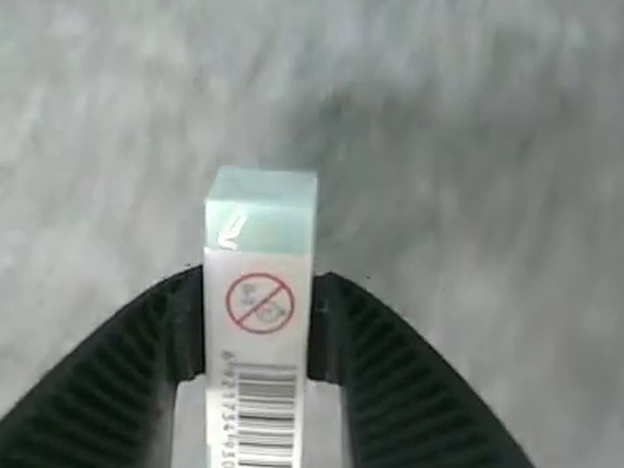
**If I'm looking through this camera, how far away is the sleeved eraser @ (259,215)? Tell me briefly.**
Roughly 0.113 m from the viewpoint.

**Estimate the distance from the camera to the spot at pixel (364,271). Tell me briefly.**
0.152 m, roughly.

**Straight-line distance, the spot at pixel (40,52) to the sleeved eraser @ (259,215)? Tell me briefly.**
0.055 m

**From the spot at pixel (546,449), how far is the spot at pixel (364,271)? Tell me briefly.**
Just about 0.065 m.

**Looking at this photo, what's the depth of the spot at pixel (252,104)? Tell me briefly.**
Depth: 0.135 m.

